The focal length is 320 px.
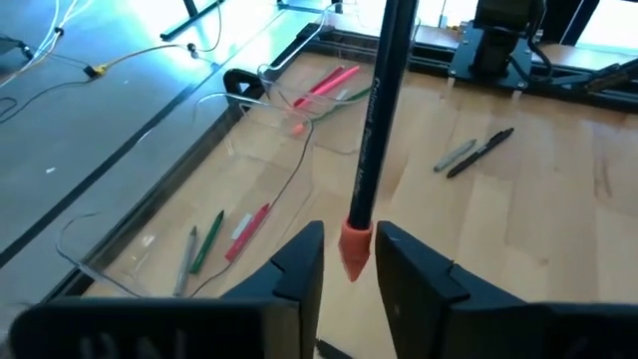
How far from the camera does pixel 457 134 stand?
50.0cm

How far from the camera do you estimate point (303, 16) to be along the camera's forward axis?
2782 mm

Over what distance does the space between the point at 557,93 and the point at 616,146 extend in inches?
4.71

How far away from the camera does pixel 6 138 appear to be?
2.04m

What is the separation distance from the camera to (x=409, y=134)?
0.51m

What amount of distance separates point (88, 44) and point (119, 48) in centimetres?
33.5

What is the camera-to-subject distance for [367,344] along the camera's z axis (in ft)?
1.06

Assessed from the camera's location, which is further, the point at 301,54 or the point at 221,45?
the point at 221,45

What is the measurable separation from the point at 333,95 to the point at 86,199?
5.455 feet

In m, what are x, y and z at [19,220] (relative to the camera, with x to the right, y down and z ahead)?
(-1.519, 0.190, 1.605)

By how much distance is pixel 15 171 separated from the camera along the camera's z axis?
1842mm

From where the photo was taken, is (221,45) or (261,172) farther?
(221,45)

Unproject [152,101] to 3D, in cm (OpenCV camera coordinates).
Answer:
(-114.8, -55.3, 216.8)

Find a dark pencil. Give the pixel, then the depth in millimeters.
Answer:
(379, 111), 93 millimeters

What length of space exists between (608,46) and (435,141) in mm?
424

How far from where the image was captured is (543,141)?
0.48 metres

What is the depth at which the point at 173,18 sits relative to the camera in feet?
9.67

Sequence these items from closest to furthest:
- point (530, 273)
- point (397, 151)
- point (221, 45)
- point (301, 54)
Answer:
point (530, 273) → point (397, 151) → point (301, 54) → point (221, 45)
